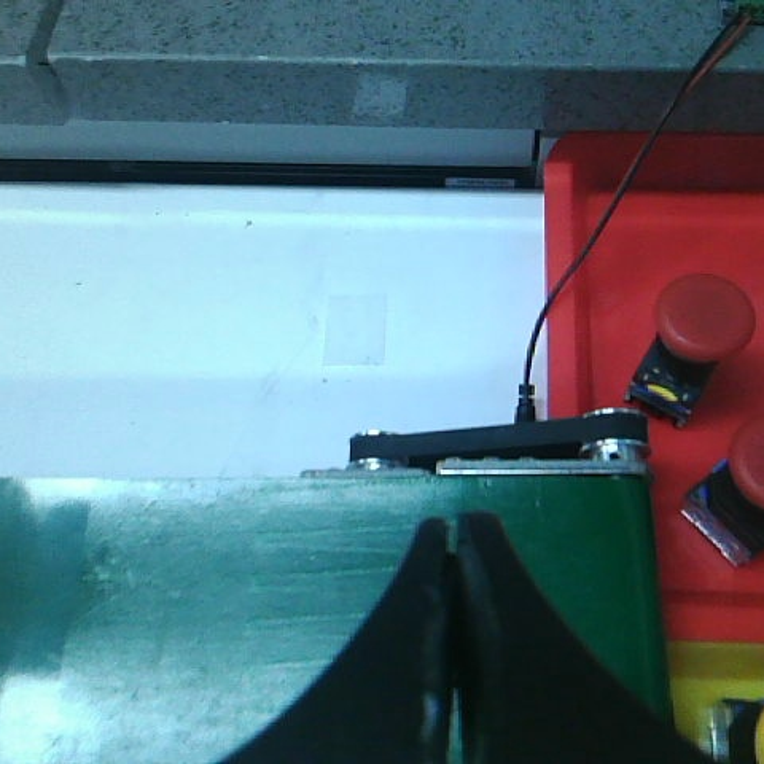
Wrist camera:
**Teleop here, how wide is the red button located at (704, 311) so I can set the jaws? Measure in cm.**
3.7 centimeters

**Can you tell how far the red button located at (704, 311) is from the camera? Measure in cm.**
30.4 centimeters

